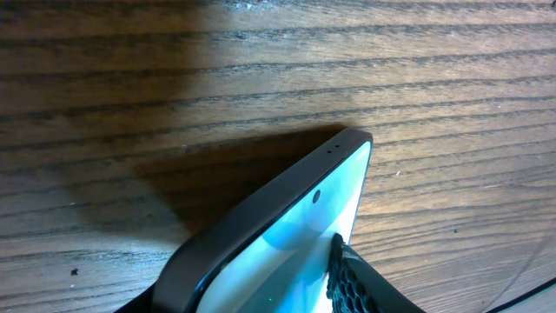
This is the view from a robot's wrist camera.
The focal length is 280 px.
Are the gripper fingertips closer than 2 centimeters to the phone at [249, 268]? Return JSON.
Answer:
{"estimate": false}
